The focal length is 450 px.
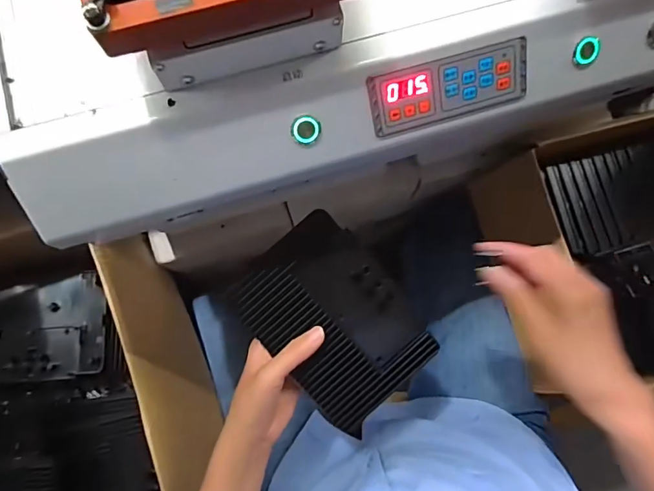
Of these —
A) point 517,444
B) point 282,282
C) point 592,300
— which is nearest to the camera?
point 592,300

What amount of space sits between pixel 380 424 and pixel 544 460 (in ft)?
0.62

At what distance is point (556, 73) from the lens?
32.9 cm

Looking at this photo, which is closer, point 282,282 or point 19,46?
point 19,46

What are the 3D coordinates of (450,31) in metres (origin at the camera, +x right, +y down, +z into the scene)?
(0.087, -0.151, 0.314)

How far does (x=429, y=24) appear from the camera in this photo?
313 mm

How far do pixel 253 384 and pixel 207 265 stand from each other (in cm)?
28.6

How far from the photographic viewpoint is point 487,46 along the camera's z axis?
1.026 ft

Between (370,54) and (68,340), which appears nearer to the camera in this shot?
(370,54)

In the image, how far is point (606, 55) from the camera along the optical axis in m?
0.33

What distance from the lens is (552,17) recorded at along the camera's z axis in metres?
0.31

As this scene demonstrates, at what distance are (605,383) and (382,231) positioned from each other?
45.8 centimetres

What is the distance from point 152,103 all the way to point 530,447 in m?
0.53

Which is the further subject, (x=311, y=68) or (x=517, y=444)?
(x=517, y=444)

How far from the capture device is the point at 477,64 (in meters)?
0.32

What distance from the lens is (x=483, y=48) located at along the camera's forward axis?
0.31 metres

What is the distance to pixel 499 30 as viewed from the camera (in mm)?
313

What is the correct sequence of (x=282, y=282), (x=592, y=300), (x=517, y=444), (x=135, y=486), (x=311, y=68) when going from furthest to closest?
(x=135, y=486)
(x=517, y=444)
(x=282, y=282)
(x=592, y=300)
(x=311, y=68)

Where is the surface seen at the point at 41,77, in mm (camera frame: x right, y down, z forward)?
(-197, -116, 308)

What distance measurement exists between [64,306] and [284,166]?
0.42m

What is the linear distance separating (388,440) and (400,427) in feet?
0.10

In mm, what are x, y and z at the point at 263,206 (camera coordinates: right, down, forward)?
(-90, -56, 635)

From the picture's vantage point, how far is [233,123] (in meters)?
0.30
